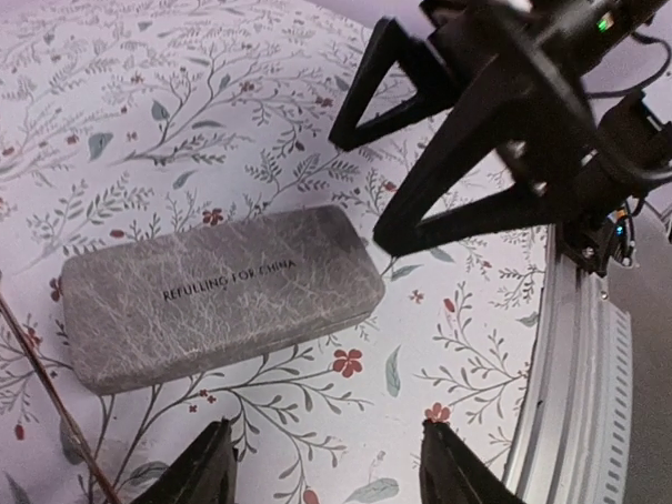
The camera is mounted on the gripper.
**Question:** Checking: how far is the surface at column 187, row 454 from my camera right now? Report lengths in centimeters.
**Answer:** 7.3

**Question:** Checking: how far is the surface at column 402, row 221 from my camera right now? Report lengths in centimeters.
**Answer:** 13.2

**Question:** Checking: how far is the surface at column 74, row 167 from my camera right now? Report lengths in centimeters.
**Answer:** 21.9

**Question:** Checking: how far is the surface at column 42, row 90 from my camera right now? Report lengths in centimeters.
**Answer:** 25.0

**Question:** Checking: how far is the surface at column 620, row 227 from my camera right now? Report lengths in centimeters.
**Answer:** 39.5

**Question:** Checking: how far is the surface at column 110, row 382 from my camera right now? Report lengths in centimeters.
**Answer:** 13.5

